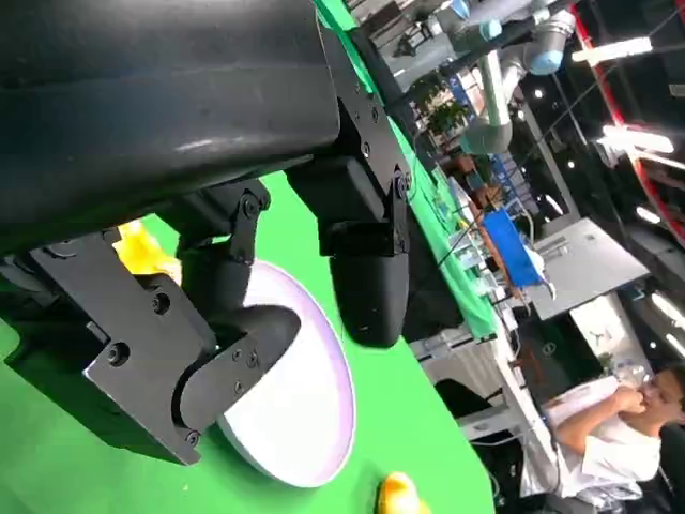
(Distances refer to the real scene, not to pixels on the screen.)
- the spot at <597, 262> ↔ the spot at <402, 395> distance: 1.10 meters
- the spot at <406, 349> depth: 0.72 meters
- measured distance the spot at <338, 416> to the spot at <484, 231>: 0.94 meters
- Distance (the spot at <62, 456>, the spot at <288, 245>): 0.35 meters
